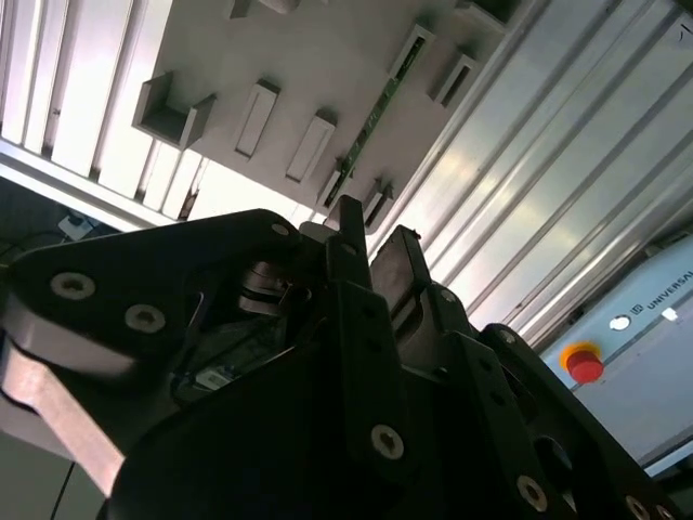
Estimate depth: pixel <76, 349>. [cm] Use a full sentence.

In this image, the depth of pixel <76, 349> is roughly 6.6 centimetres.

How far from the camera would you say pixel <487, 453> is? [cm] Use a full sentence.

From where the picture was taken, pixel <487, 453> is about 7.2 centimetres away.

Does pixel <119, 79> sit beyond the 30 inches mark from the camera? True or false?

False.

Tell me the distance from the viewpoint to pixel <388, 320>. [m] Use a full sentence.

The range from the camera to pixel <388, 320> is 0.094 metres.

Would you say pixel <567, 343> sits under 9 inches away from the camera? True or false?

False.

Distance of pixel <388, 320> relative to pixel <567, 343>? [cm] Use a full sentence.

The straight-line distance between pixel <567, 343> and pixel <388, 320> is 36.6 centimetres.

